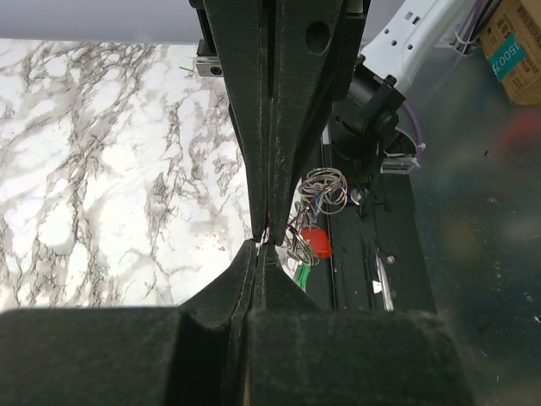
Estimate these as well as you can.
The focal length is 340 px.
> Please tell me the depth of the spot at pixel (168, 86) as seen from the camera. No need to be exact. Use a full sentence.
In camera coordinates, the spot at pixel (168, 86) has a depth of 59cm.
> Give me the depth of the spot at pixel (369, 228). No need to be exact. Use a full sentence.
The distance between the lens and the spot at pixel (369, 228) is 46cm.
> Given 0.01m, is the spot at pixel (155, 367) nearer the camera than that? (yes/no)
No
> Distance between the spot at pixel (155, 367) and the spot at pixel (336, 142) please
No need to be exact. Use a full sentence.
The spot at pixel (155, 367) and the spot at pixel (336, 142) sit about 50cm from each other.
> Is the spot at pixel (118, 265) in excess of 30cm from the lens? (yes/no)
Yes
